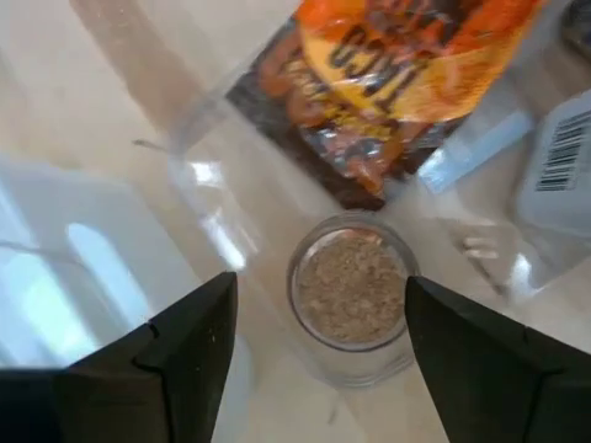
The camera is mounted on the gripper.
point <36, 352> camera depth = 19.7 centimeters.
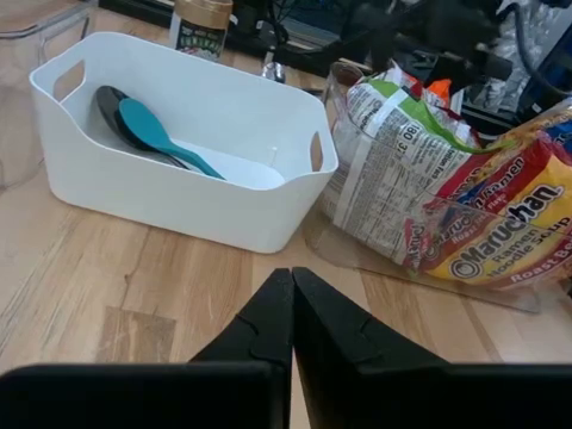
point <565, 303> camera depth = 38.4 centimeters.
